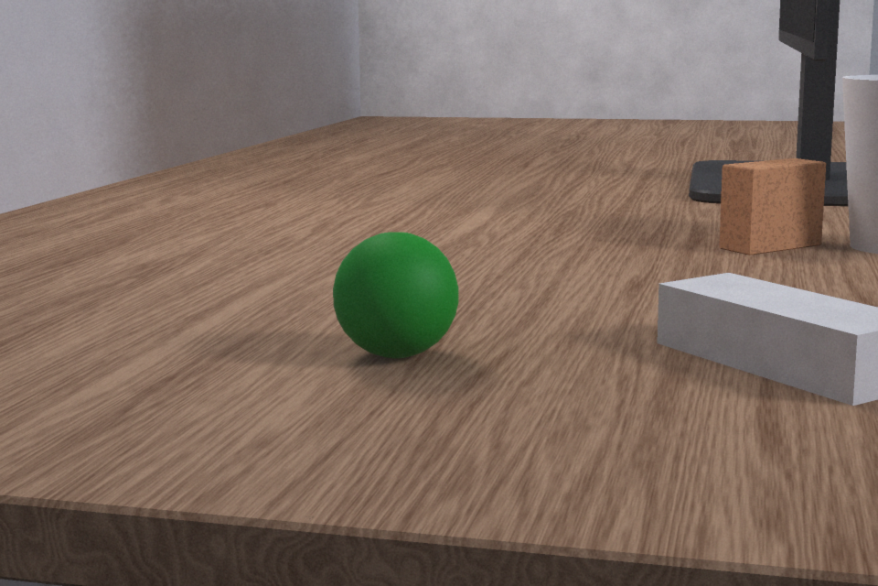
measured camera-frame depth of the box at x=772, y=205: 0.804 m
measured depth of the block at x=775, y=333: 0.530 m
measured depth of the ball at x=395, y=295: 0.543 m
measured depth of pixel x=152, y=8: 1.234 m
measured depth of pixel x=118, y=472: 0.435 m
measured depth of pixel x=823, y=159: 1.069 m
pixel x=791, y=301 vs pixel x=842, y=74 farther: pixel x=842, y=74
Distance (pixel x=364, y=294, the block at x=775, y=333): 0.174 m
